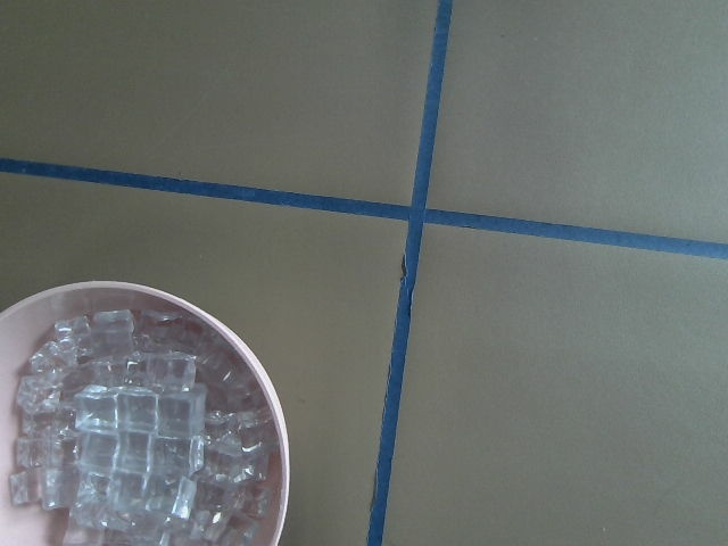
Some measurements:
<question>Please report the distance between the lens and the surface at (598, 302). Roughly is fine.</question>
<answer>362 mm</answer>
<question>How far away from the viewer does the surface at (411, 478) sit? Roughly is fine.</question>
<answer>365 mm</answer>
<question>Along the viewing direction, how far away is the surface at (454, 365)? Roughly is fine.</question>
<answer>366 mm</answer>
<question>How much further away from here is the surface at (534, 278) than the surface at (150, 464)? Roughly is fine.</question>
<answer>52 mm</answer>
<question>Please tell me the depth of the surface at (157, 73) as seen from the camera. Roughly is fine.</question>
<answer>384 mm</answer>
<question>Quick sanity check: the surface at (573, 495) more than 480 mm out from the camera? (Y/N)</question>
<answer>N</answer>
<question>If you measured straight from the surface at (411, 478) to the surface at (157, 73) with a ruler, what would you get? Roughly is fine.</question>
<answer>343 mm</answer>
